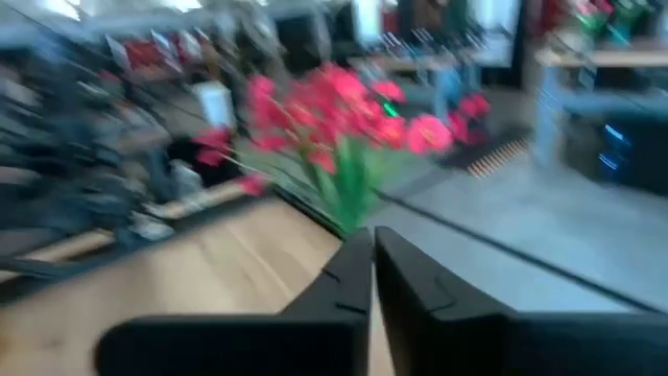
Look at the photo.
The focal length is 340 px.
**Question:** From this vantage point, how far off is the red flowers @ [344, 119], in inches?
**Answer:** Estimated at 14.0 in.

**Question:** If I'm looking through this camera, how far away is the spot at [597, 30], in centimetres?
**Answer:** 239.6 cm from the camera.

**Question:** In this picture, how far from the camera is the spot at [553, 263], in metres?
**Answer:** That's 1.755 m.

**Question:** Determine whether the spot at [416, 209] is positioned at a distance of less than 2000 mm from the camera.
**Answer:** no

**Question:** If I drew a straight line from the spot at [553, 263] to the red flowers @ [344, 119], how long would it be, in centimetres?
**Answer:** Approximately 186.3 cm.

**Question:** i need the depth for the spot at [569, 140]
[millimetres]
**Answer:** Looks like 2837 mm.

